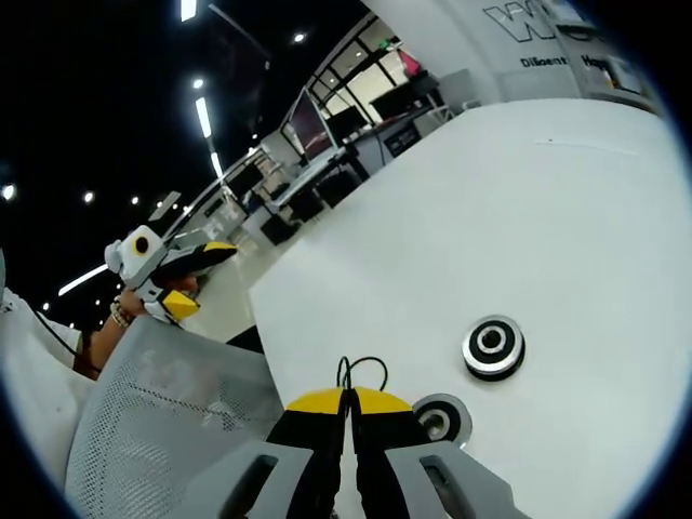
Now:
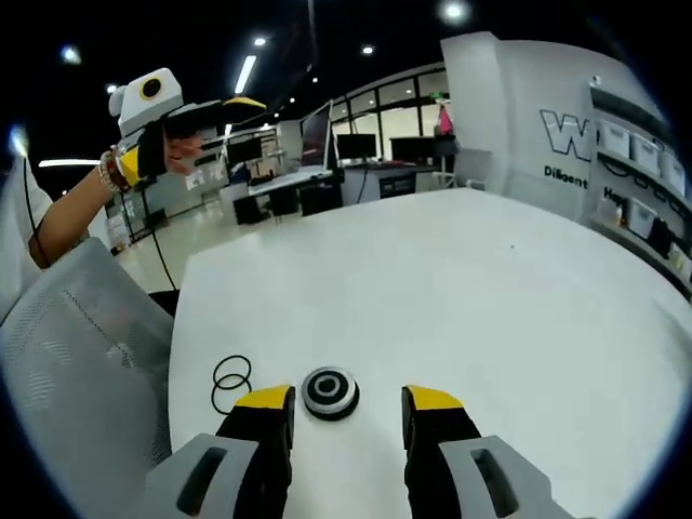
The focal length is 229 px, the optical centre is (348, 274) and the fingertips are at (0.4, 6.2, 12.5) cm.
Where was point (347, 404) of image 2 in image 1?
[517, 355]
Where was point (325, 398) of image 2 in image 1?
[494, 355]
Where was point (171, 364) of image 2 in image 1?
[282, 399]
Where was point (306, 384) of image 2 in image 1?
[466, 345]
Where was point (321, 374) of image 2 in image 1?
[481, 328]
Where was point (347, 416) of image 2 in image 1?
[518, 368]
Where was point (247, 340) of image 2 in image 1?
[357, 337]
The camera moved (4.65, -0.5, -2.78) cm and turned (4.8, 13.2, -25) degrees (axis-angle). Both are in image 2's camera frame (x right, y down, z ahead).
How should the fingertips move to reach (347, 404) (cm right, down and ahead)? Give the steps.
Match in image 1: (517, 355)
Lens distortion: too large to triangulate
Depth ≈ 14.6 cm
Right of the camera ≈ -0.1 cm
Down from the camera ≈ 9.4 cm
From the fingertips = (right, down, depth) - fingertips = (-0.1, 9.4, 14.6) - (0.4, 6.2, 12.5) = (-0.5, 3.2, 2.1) cm
Between the fingers? no
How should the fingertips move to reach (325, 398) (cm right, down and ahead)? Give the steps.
Match in image 1: (494, 355)
Lens distortion: too large to triangulate
Depth ≈ 14.8 cm
Right of the camera ≈ -1.7 cm
Down from the camera ≈ 9.0 cm
From the fingertips = (right, down, depth) - fingertips = (-1.7, 9.0, 14.8) - (0.4, 6.2, 12.5) = (-2.1, 2.8, 2.3) cm
Between the fingers? no
